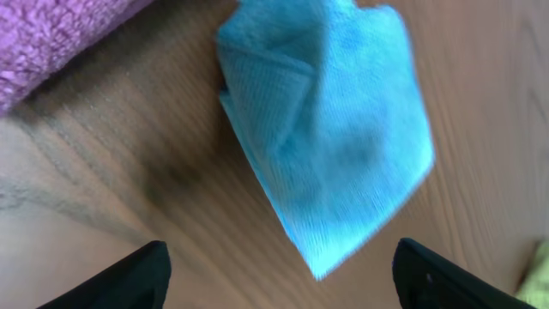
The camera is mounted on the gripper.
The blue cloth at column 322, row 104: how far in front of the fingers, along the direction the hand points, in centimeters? 7.4 centimeters
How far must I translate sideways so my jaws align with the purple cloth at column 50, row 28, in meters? Left: 0.051 meters
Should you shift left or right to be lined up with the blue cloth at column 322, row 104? Right
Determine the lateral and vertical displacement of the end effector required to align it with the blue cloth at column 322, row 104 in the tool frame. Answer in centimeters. Right: 2.6 centimeters / up: 3.1 centimeters
